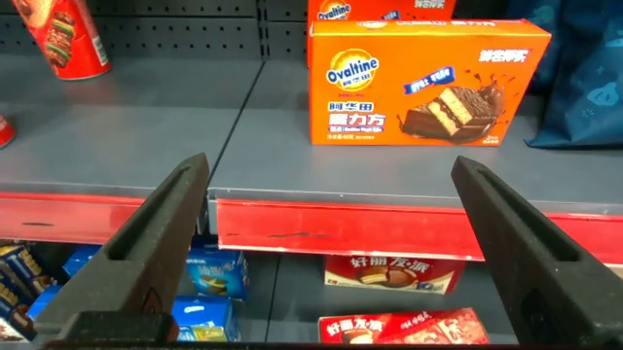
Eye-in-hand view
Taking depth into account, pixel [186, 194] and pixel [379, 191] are 182 millimetres apart.
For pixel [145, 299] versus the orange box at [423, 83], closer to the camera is pixel [145, 299].
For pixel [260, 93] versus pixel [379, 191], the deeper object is pixel [260, 93].
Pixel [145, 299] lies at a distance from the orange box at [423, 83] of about 266 millimetres.
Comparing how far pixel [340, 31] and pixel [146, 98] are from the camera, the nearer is pixel [340, 31].
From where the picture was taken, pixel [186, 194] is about 102 millimetres away.
